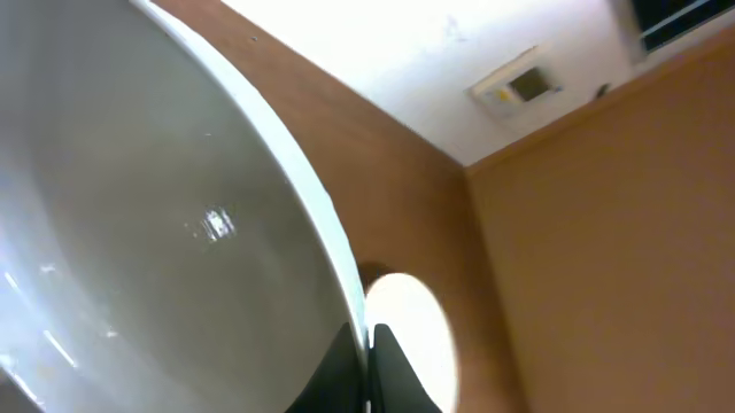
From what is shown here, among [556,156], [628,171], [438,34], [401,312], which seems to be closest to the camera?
[401,312]

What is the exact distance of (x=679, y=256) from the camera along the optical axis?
0.58m

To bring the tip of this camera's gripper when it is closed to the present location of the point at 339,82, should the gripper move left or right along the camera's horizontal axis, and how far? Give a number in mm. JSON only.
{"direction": "left", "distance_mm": 41}

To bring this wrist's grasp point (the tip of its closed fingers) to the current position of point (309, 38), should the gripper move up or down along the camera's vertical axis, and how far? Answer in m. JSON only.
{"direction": "up", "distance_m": 0.281}

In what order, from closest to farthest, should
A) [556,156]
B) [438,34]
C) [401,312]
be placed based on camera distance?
[401,312] < [438,34] < [556,156]

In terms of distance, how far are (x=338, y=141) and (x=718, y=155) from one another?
596mm

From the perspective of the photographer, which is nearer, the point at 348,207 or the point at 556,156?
the point at 348,207

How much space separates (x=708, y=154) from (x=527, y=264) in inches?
13.03

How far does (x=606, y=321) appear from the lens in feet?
2.03

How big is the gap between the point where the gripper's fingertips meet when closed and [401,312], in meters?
0.41

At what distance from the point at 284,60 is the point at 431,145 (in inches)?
14.77

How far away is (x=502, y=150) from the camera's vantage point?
0.81 m

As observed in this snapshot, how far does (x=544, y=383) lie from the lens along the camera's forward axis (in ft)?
2.14

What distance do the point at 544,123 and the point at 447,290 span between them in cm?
42.0

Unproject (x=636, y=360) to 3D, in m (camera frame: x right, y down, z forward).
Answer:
(0.431, 0.247, 0.583)

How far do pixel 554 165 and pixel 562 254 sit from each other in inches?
6.93

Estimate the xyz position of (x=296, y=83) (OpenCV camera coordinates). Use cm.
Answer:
(-9.5, -17.3, 52.8)

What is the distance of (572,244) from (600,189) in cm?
11.2

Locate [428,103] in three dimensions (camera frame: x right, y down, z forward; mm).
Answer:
(119, -187, 686)

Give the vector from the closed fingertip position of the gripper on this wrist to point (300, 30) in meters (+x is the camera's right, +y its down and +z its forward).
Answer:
(-0.092, -0.287, 0.439)

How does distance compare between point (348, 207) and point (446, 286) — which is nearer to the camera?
point (348, 207)

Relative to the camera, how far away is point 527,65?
0.63 meters

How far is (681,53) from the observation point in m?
0.65

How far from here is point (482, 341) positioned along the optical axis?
0.62 metres

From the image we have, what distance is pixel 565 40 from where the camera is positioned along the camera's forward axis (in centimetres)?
59.4

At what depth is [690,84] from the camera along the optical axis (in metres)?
0.63
